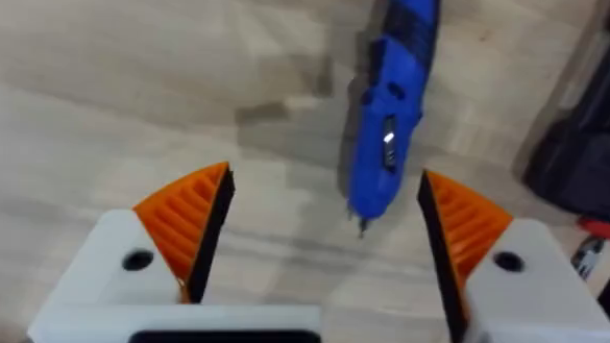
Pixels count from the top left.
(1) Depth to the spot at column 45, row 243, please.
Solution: approx. 14.0 inches
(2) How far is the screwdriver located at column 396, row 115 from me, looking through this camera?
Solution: approx. 12.2 inches
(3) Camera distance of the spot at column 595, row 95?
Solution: approx. 13.1 inches
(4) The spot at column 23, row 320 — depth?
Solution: approx. 14.8 inches
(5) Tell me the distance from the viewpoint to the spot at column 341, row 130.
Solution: approx. 13.8 inches
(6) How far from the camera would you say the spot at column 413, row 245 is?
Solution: approx. 15.6 inches
